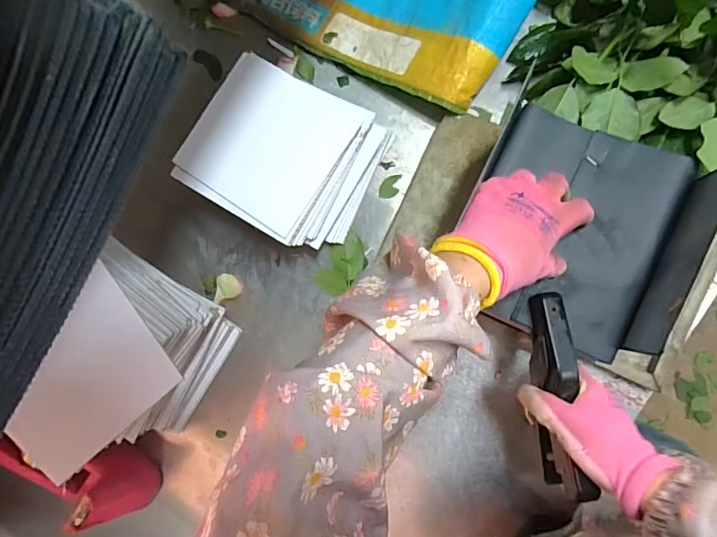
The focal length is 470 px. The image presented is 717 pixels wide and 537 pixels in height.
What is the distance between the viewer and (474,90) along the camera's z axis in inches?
21.43

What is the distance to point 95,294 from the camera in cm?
42.0

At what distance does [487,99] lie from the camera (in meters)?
0.580

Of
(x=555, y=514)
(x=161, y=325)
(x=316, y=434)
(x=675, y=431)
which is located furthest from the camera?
(x=675, y=431)

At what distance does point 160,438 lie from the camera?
23.29 inches

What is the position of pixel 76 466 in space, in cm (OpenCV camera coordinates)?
(-25.5, 18.0, 42.2)

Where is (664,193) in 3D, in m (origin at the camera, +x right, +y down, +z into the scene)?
(0.283, -0.069, 0.428)

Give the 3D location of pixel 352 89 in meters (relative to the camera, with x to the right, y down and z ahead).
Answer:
(-0.008, -0.232, 0.603)

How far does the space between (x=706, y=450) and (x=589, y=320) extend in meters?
1.056

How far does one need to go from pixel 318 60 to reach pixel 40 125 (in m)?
0.559

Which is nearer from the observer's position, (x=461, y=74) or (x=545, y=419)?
(x=545, y=419)

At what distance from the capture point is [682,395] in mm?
1170

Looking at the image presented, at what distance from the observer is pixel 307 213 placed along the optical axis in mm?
526

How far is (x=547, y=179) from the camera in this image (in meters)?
0.397

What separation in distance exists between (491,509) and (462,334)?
0.367 meters

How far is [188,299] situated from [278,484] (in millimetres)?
347

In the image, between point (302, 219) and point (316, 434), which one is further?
point (302, 219)

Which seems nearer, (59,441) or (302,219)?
(59,441)

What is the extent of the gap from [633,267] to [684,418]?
1.000 metres

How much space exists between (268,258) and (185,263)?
0.119 meters

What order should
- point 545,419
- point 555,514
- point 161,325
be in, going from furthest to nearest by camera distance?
point 555,514, point 161,325, point 545,419

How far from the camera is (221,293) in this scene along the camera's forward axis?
60.8cm

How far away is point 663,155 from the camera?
43.7cm
